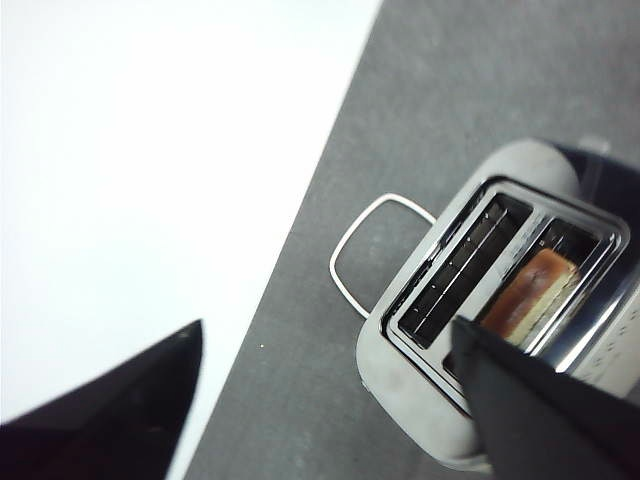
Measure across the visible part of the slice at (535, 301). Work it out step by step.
Real size ≈ 3.4 cm
Opposite edges: (512, 282), (551, 314)
Apparent size = √((551 − 512)² + (314 − 282)²) = 50 px
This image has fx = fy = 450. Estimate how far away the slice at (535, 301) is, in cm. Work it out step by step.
Depth = focal length × real size ÷ apparent size = 450 × 3.4 ÷ 50 = 30.6 cm
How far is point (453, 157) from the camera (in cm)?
63.6
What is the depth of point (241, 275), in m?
0.730
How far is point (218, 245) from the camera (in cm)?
68.8
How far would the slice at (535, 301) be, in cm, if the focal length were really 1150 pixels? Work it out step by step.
Depth = focal length × real size ÷ apparent size = 1150 × 3.4 ÷ 50 = 78.2 cm
